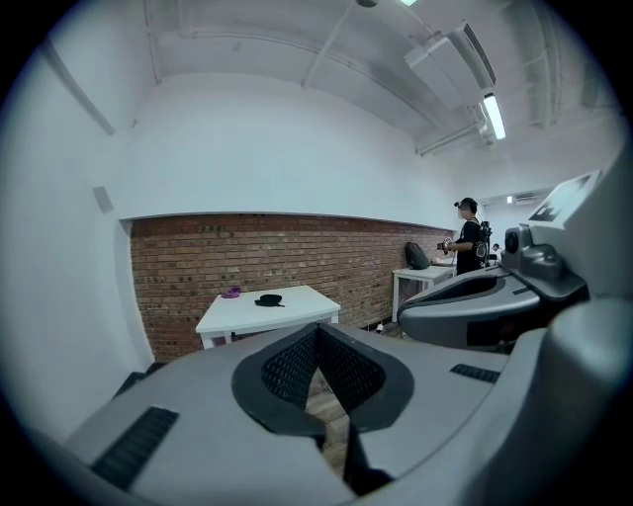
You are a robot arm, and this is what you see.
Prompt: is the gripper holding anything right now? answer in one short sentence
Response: no gripper fingers can be seen holding anything in this view.

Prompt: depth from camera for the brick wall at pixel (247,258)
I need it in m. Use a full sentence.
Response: The brick wall at pixel (247,258) has a depth from the camera of 1.23 meters.

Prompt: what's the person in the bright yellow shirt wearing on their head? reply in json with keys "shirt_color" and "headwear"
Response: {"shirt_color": "black, not bright yellow", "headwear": "something dark, like a cap or headset"}

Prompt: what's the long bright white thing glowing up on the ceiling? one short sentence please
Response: it's a ceiling light.

